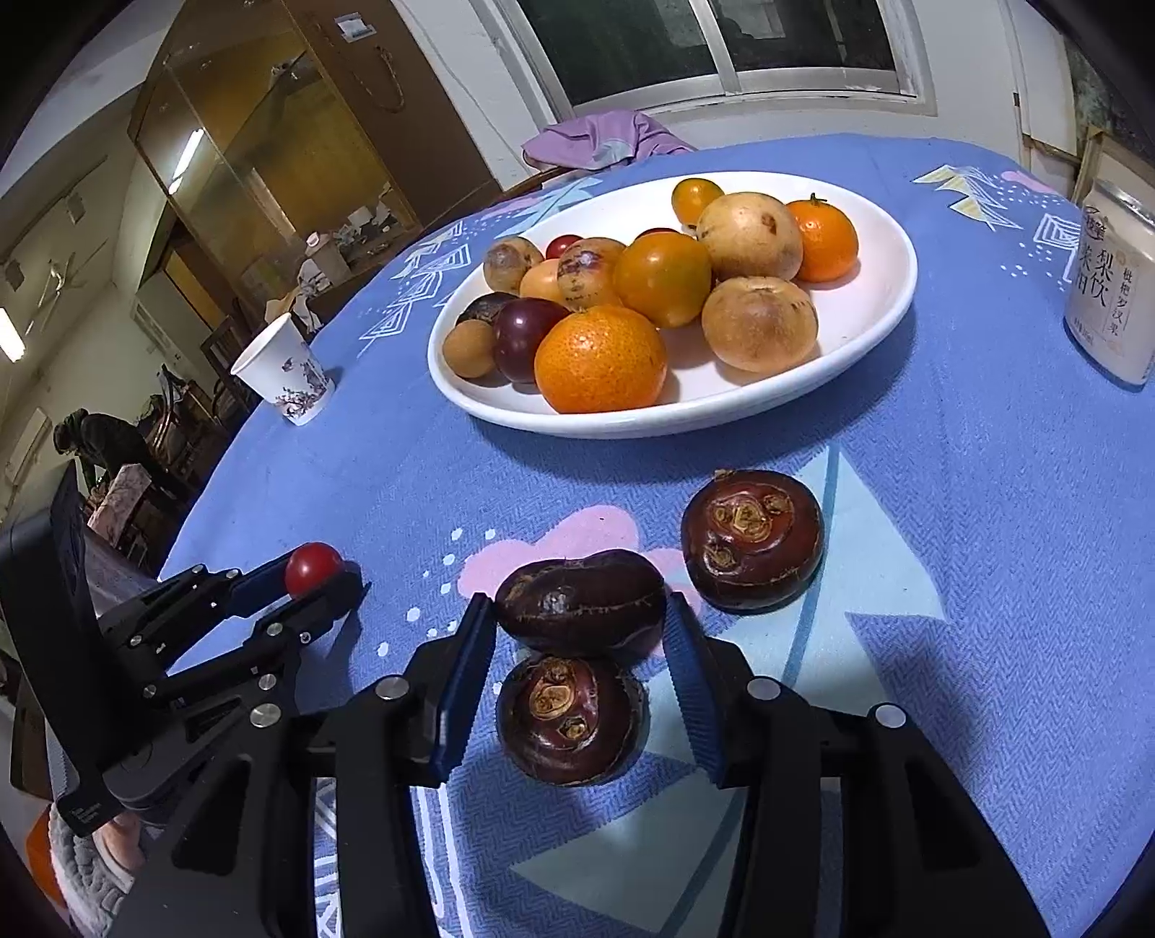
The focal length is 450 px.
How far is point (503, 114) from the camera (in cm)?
99.7
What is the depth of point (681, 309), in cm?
15.2
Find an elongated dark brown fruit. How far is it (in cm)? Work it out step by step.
Pixel: (582, 603)
Edges: (575, 558), (590, 655)
Size in pixels = sqrt((590 - 575)^2 + (655 - 558)^2) = 98 px
True size: about 2.6 cm
Distance = focal length * true size / size in pixels = 450 * 2.6 / 98 = 11.9 cm
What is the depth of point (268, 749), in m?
0.053
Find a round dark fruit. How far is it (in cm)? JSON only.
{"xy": [567, 719], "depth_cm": 10.2}
